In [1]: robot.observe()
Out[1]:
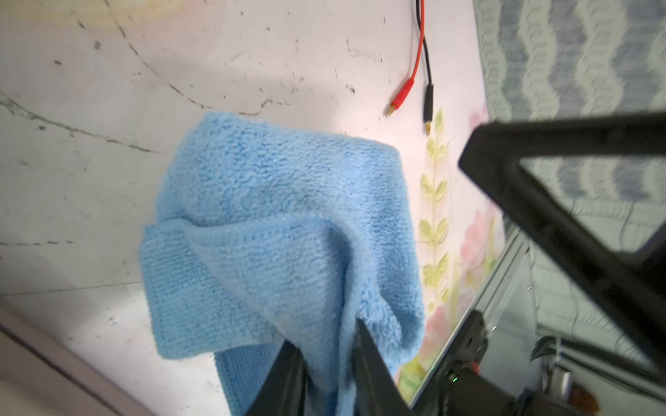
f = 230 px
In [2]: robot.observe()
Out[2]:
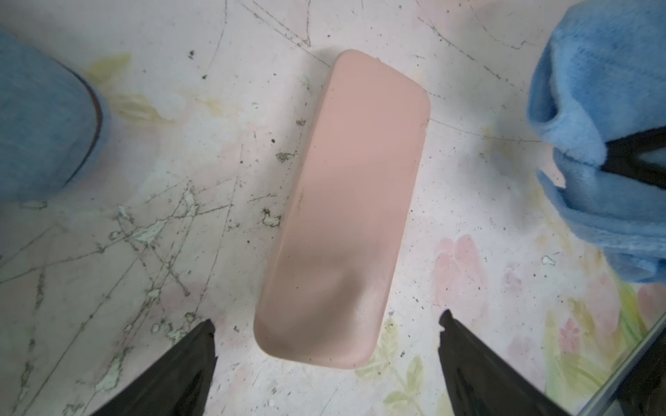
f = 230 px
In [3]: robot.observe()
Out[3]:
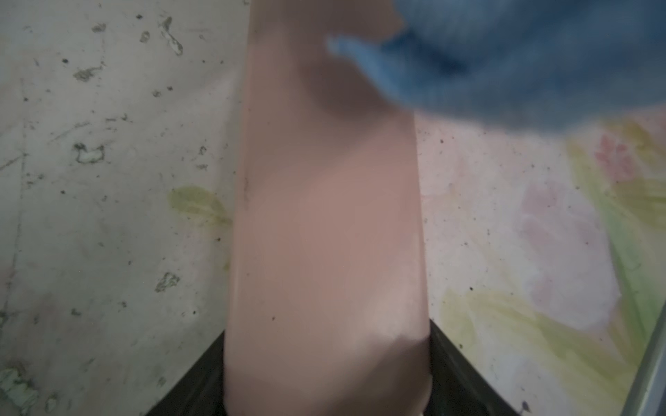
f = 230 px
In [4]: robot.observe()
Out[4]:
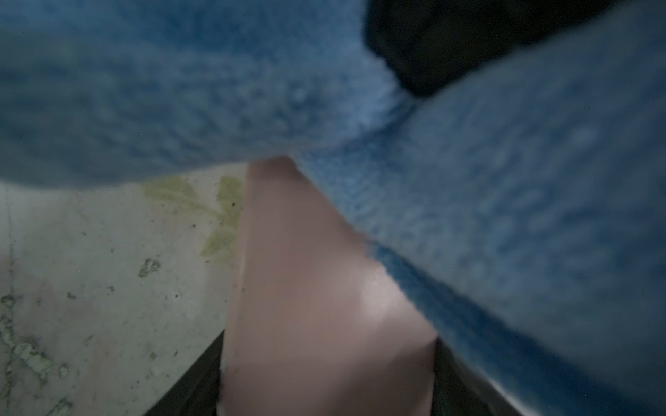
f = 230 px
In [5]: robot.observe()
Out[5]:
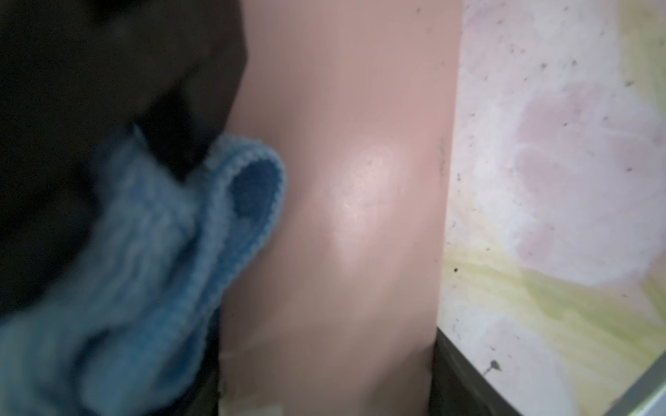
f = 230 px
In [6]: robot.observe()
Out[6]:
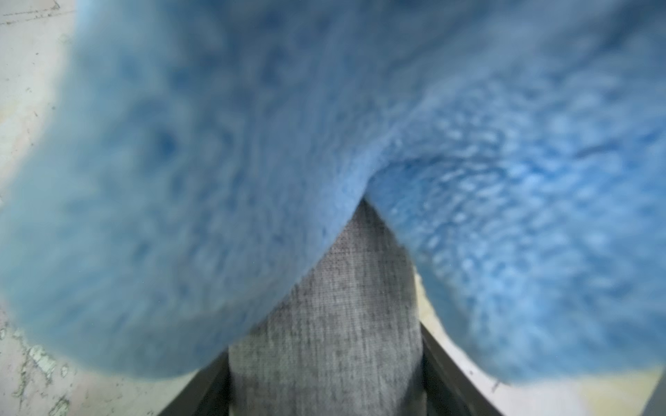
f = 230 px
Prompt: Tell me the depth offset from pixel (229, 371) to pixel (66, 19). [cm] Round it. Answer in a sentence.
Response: I'd say 7 cm.

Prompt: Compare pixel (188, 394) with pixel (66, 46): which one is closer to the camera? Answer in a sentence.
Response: Pixel (188, 394) is nearer.

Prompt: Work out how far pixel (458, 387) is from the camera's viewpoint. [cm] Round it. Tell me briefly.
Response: Looks like 7 cm.

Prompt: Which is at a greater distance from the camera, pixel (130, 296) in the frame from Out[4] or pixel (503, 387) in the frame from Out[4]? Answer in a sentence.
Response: It's pixel (130, 296) in the frame from Out[4].

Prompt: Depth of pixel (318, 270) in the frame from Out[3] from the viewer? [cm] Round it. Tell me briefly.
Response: Maybe 8 cm.

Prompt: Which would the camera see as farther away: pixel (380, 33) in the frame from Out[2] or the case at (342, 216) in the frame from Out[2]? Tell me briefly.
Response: Pixel (380, 33) in the frame from Out[2], I'd say.

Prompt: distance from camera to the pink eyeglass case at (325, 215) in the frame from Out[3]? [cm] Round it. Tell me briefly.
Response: Somewhere near 8 cm.

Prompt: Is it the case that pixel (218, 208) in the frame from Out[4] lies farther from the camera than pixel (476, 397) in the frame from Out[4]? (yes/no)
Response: Yes

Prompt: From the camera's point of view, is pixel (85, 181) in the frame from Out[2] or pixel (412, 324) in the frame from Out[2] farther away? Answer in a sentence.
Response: I think pixel (412, 324) in the frame from Out[2].

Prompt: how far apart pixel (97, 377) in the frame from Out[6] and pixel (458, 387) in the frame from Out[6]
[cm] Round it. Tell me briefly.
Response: Roughly 16 cm in a straight line.

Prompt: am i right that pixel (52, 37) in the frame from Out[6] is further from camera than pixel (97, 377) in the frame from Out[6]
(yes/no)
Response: Yes

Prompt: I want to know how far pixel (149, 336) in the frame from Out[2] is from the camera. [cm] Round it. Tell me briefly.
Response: Roughly 12 cm.

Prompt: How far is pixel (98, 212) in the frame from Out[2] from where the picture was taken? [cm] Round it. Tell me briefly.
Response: 12 cm, roughly.

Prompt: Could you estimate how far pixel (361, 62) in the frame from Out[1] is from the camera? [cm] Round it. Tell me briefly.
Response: Depth: 19 cm.

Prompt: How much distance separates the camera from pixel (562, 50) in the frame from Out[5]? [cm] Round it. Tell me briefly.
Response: Looks like 9 cm.

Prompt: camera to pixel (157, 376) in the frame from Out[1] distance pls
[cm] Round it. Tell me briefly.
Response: 12 cm, roughly.

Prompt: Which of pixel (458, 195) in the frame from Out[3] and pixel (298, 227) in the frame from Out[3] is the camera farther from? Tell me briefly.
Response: Pixel (458, 195) in the frame from Out[3].

